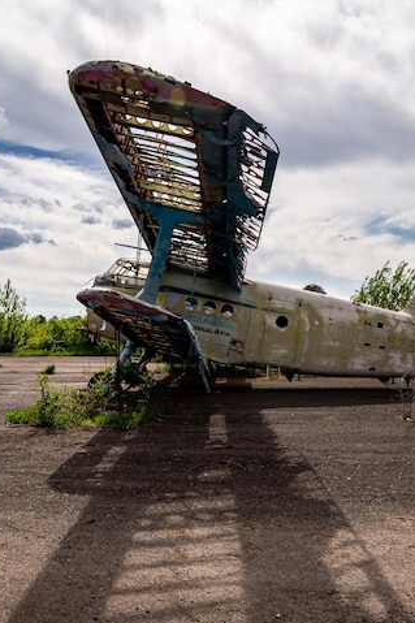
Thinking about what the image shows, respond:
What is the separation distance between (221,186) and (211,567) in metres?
7.10

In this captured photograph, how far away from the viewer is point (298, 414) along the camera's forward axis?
41.1 ft

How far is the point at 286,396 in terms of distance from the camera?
1581 cm

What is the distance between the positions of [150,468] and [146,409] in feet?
13.5

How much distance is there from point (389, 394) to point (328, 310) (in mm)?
3139

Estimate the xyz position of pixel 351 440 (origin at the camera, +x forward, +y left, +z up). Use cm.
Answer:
(971, -260, -233)

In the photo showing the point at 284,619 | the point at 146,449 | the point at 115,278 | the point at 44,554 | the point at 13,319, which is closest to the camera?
the point at 284,619

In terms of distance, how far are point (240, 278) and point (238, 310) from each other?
1.06 meters

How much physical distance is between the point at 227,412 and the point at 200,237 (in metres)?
4.37

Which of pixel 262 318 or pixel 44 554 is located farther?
pixel 262 318

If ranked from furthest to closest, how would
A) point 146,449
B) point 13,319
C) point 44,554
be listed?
1. point 13,319
2. point 146,449
3. point 44,554

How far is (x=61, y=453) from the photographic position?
8.68m

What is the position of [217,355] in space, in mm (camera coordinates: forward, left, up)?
(15807, -302, -1301)

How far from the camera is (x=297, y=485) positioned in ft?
23.5

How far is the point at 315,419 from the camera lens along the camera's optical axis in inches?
467

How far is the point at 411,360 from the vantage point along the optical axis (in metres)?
17.4

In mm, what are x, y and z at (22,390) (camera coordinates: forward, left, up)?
(16118, 5583, -2399)

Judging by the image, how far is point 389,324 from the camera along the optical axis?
17321 millimetres

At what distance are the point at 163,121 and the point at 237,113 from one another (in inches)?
48.9

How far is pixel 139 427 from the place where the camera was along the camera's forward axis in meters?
10.8

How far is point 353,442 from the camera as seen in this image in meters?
9.52

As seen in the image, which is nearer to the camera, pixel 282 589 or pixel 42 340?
pixel 282 589

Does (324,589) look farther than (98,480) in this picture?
No
